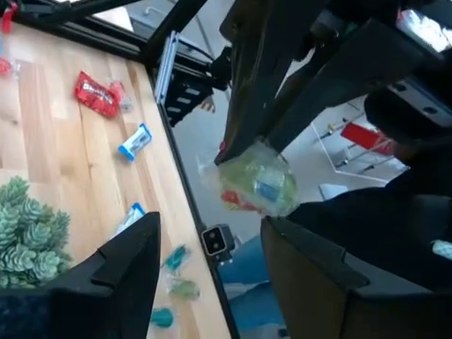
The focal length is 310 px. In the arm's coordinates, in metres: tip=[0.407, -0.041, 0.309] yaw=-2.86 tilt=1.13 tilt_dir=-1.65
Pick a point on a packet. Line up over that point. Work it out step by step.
Packet: at (258, 184)
Spot straight below the gripper: below the image
Offset right in the image ≈ 0.012 m
Offset up in the image ≈ 0.015 m
Image right, in the arm's axes = (cos(yaw), sin(yaw)) = (cos(-2.86), sin(-2.86)) = (-0.961, -0.278)
Image up, in the arm's axes = (-sin(yaw), cos(yaw)) = (0.278, -0.961)
Move = offset right · image right + offset up · image up = 0.012 · (-0.961, -0.278) + 0.015 · (0.278, -0.961) = (-0.007, -0.018) m
Goal = tip + move = (0.407, -0.041) + (-0.007, -0.018) = (0.400, -0.059) m
Distance to move = √((-0.007)² + (-0.018)²) = 0.019 m
Lined up before moving (within 0.02 m)? 0.019 < 0.02, so yes
